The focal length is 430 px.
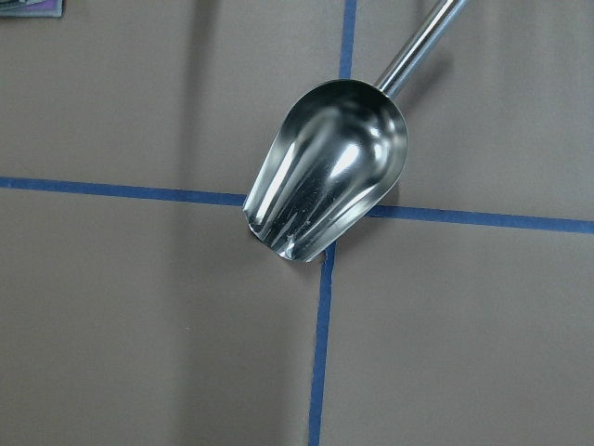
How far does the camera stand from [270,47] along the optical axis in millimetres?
373

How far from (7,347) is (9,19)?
0.974 feet

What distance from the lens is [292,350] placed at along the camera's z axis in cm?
35.2

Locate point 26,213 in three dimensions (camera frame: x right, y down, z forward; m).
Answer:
(-0.240, -0.007, 0.379)

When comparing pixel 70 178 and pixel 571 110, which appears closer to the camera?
pixel 571 110

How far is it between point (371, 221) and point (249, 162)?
115mm

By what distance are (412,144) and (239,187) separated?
149 millimetres

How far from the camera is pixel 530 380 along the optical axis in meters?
0.34

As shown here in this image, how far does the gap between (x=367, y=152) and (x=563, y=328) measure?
0.681ft

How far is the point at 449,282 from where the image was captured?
34.6 centimetres

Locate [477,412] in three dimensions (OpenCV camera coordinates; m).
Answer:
(0.141, 0.150, 0.337)

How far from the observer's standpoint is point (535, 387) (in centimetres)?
33.5

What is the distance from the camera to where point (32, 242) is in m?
0.38

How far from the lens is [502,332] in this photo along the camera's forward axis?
0.34 metres

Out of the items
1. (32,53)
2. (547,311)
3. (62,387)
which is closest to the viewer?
(547,311)

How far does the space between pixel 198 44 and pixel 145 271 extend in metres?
0.20

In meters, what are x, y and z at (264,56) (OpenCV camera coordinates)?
(-0.029, -0.143, 0.373)

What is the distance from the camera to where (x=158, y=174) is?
1.221ft

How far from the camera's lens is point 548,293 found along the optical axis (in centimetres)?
33.9

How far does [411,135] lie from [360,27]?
104 mm

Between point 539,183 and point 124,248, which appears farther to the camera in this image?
point 124,248

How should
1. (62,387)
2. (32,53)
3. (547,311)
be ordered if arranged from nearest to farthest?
(547,311), (62,387), (32,53)

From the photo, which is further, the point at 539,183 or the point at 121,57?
the point at 121,57
